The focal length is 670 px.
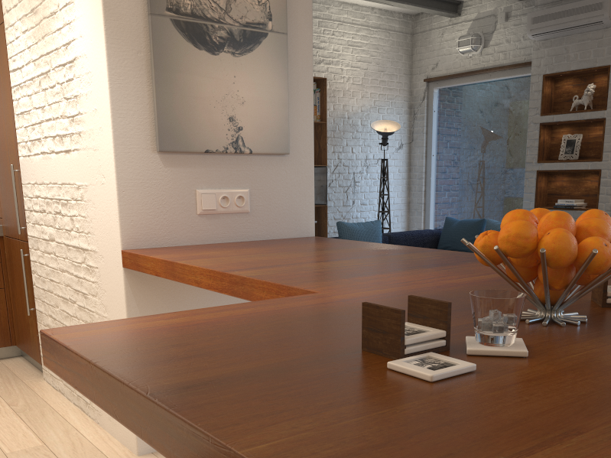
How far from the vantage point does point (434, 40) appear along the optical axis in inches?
313

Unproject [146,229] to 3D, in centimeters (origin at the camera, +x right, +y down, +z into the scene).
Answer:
(-67, 1, 287)

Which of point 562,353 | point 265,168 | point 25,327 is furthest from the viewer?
point 25,327

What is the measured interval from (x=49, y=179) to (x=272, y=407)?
303 cm

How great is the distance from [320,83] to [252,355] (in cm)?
624

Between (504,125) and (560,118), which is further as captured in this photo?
(504,125)

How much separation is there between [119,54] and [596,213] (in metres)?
2.07

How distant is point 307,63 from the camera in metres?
3.31

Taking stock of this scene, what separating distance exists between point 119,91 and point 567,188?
5018mm

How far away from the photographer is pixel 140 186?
2847mm

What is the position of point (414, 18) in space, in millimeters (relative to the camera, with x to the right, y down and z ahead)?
(1266, -2399, 8204)

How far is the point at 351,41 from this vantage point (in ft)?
25.3

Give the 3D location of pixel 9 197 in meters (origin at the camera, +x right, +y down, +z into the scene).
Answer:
(-1.83, -0.18, 4.27)

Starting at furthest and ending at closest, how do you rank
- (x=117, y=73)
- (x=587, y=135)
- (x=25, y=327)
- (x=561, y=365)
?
(x=587, y=135)
(x=25, y=327)
(x=117, y=73)
(x=561, y=365)

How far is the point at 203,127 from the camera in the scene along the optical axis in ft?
9.77

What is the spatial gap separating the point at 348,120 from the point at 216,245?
5.03m

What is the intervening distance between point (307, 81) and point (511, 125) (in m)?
4.49

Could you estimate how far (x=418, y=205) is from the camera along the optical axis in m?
8.23

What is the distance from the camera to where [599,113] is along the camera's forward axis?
6.12 meters

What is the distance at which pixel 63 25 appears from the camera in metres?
3.13

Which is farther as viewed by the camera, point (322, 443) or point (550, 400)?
point (550, 400)

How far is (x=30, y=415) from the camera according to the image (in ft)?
11.3
